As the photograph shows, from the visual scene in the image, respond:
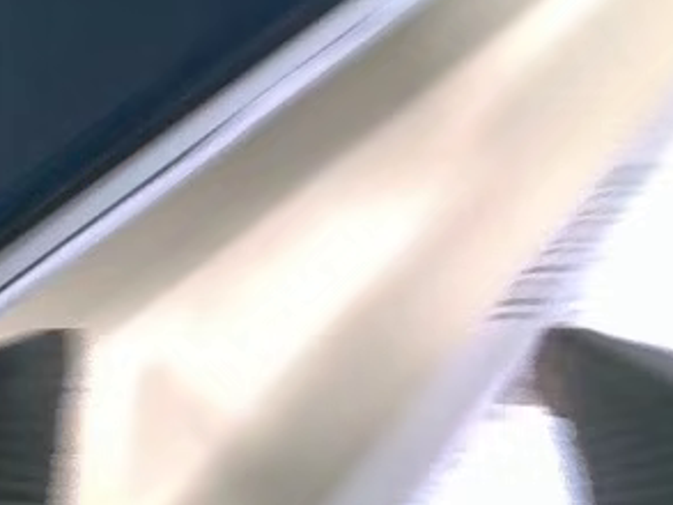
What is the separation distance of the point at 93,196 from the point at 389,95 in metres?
0.05

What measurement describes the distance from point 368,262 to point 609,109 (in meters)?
0.05

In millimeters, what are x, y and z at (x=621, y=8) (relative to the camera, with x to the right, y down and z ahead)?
(46, -40, 156)

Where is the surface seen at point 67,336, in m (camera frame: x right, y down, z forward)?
(-0.030, 0.009, 0.097)

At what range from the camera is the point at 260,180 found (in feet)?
0.43

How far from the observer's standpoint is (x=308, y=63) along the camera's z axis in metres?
0.13

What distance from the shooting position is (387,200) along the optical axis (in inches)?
5.51

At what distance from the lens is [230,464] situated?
5.04 inches

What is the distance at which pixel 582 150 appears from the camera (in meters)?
0.15

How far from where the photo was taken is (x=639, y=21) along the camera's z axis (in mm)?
157

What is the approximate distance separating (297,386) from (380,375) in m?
0.01

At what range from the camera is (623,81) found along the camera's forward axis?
0.15 meters

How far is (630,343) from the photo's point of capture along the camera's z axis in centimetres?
9.4

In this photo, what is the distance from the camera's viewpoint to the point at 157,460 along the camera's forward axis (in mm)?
125

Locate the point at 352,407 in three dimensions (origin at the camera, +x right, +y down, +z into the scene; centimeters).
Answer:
(0.2, 2.3, 13.4)

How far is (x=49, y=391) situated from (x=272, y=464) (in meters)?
0.05
